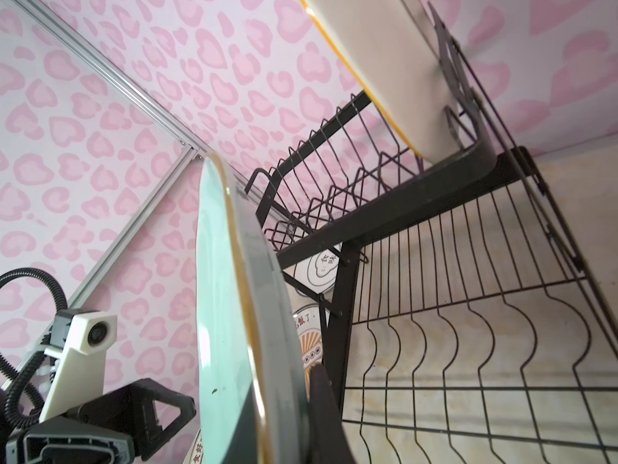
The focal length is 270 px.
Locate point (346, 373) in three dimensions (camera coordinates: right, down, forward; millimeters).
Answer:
(52, 192, 399)

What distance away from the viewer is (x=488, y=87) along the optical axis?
0.382 metres

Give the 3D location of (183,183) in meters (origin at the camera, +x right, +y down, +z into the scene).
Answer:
(-0.373, -0.134, 0.760)

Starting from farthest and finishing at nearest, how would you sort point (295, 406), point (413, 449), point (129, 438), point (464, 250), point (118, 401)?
point (464, 250)
point (413, 449)
point (118, 401)
point (129, 438)
point (295, 406)

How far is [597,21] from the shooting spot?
11.77 inches

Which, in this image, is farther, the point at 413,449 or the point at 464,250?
the point at 464,250

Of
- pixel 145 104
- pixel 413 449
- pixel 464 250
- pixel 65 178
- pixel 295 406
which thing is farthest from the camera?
pixel 145 104

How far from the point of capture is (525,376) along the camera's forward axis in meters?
0.267

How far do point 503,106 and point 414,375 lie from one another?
355 millimetres

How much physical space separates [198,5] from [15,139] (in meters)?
0.519

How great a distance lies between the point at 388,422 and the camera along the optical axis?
1.078 ft

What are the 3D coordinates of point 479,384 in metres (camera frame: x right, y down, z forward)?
(0.170, 0.144, 0.289)

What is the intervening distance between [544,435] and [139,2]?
2.687ft

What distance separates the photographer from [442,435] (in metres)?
0.285

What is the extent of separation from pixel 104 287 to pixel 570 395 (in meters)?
0.820

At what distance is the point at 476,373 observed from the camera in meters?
0.295

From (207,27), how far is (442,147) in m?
0.517

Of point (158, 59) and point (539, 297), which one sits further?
point (158, 59)

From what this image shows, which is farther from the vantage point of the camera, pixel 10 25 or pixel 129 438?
pixel 10 25

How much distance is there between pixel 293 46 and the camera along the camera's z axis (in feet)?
1.463

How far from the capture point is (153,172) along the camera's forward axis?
28.23 inches

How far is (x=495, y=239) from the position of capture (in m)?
0.367

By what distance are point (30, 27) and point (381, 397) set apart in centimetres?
103.6
